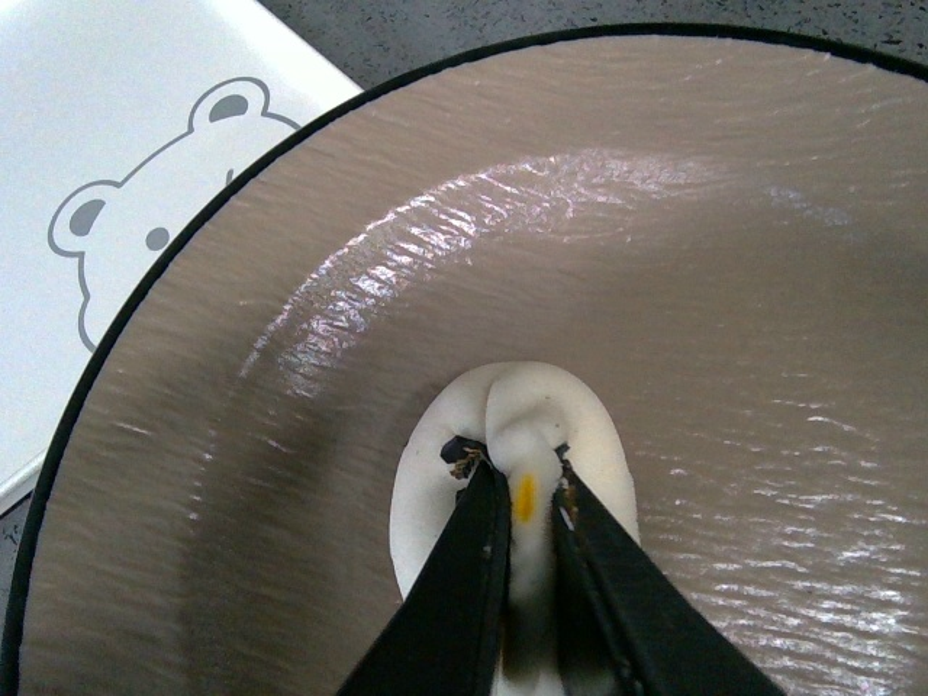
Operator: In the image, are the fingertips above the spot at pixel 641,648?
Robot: Yes.
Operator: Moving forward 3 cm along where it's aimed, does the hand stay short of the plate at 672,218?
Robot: Yes.
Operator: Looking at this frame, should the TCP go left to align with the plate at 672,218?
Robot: No.
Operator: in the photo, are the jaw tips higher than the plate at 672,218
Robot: No.
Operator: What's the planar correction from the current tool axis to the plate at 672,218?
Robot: Right: 4.0 cm and up: 3.0 cm.
